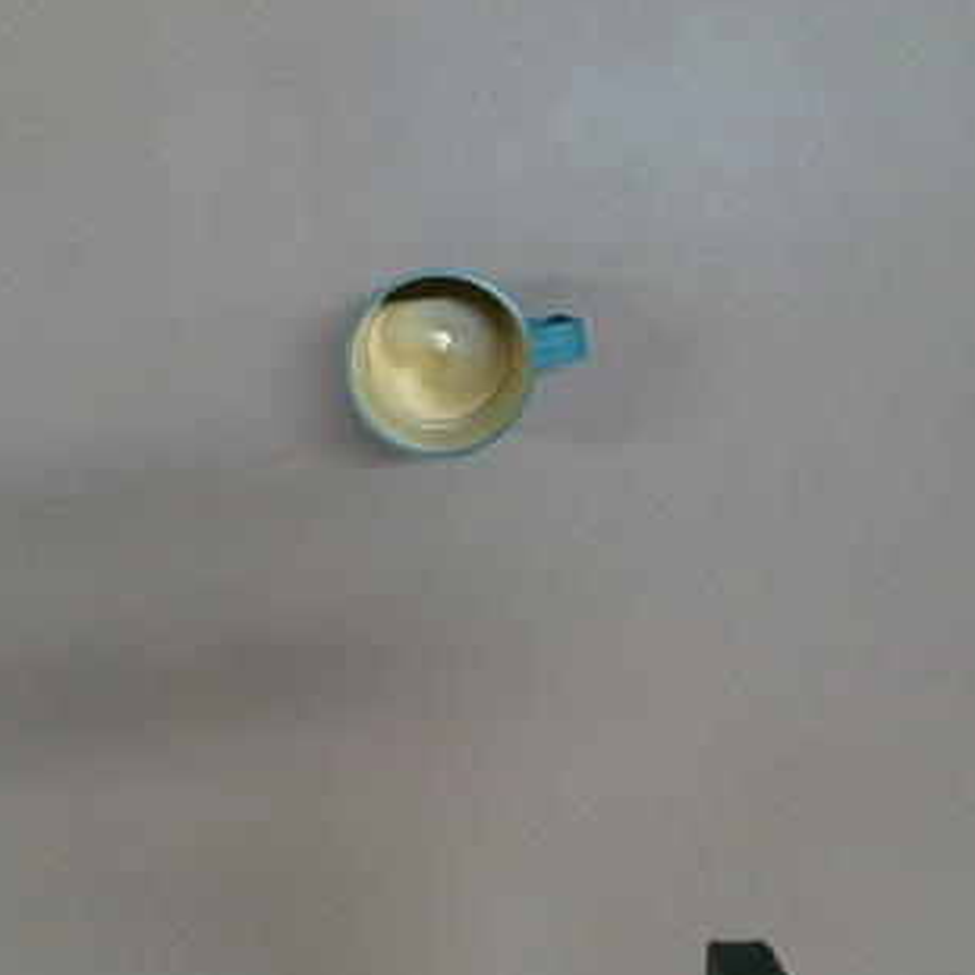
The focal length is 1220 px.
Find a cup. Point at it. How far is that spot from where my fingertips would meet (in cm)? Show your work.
Where the fingertips would meet: at (349, 967), depth ≈ 16.4 cm
Cup: at (441, 360), depth ≈ 61.3 cm
Ahead = object depth − fingertip depth = 61.3 − 16.4 = 44.9 cm
Right of the fingertips ≈ 1.7 cm
Down from the fingertips ≈ -14.2 cm
Total distance = √(ahead² + right² + down²) = √(44.9² + 1.7² + (-14.2)²) = 47.1 cm
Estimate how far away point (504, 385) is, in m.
0.60
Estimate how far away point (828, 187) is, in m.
0.59
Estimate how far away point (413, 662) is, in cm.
65.2
